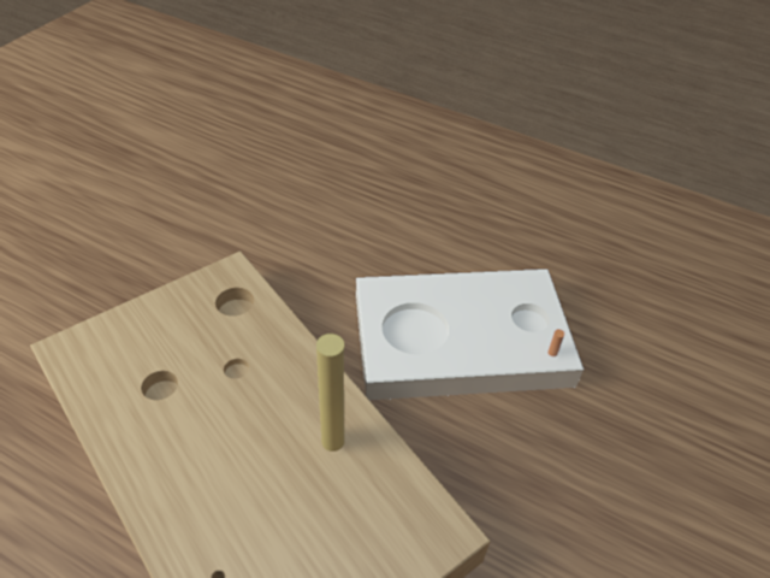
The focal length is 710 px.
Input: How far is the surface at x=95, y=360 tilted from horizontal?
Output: 0°
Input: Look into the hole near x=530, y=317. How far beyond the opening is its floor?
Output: 0.5 centimeters
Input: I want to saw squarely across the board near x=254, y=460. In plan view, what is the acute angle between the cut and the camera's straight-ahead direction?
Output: 53°
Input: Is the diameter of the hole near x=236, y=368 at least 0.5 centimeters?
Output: yes
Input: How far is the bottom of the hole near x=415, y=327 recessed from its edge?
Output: 0.4 centimeters
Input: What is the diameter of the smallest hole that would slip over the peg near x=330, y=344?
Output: 0.8 centimeters
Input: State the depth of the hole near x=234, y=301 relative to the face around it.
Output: 0.8 centimeters
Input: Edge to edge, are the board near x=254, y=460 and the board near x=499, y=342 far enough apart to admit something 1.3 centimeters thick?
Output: no
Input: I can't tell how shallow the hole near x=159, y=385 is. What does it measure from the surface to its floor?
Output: 0.7 centimeters
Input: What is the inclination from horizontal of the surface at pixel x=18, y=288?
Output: 0°
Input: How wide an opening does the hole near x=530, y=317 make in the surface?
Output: 1.6 centimeters
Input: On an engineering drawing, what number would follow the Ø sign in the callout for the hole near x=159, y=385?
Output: 1.3 centimeters
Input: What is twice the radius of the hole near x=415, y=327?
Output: 2.8 centimeters
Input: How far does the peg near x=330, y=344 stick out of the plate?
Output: 5.4 centimeters
